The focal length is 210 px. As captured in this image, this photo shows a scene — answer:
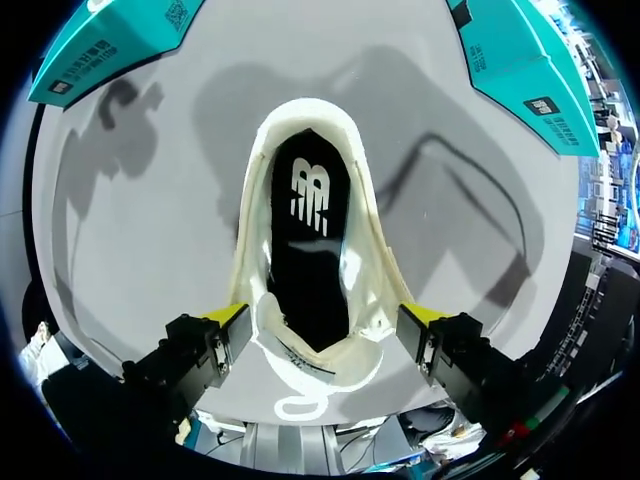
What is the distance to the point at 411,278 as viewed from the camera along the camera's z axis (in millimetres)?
234

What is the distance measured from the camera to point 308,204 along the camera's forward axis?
0.540 feet

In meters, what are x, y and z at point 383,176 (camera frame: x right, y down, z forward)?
(0.060, -0.056, 0.207)

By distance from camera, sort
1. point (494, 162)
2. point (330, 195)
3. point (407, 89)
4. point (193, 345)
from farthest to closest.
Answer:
point (494, 162) > point (407, 89) > point (330, 195) > point (193, 345)

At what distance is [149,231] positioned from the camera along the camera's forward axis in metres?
0.19

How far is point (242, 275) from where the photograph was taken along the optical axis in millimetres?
112

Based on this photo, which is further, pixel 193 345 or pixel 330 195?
pixel 330 195

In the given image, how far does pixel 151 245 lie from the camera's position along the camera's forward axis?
19.1cm

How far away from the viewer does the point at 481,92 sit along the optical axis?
0.638ft

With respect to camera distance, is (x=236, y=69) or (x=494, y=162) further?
(x=494, y=162)

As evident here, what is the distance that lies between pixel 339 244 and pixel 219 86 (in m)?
0.21

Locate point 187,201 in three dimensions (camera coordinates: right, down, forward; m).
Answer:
(-0.145, -0.031, 0.189)

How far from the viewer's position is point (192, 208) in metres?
0.19

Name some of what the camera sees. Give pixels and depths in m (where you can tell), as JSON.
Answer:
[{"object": "shoe", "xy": [310, 199], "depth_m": 0.164}, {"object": "black insole", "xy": [308, 251]}]

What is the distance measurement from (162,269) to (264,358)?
172mm

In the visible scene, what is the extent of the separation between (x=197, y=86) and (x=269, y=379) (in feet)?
1.27

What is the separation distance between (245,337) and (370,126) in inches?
8.31

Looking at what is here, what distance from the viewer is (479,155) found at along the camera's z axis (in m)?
0.21
